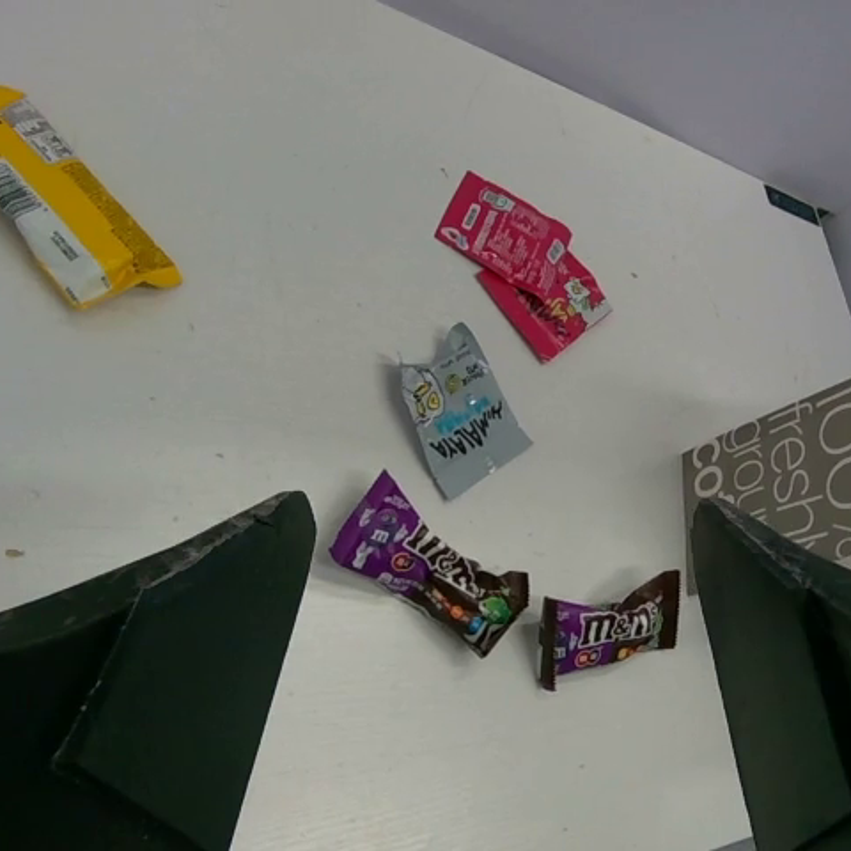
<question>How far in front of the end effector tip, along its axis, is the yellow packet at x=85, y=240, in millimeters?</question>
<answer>About 232 mm along the axis.</answer>
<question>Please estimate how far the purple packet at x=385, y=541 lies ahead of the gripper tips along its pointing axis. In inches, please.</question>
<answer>4.8 in from the fingertips.</answer>
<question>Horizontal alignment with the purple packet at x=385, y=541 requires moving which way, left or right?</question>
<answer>Going by the photo, left.</answer>
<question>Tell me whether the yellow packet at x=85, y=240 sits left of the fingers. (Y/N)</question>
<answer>Y</answer>
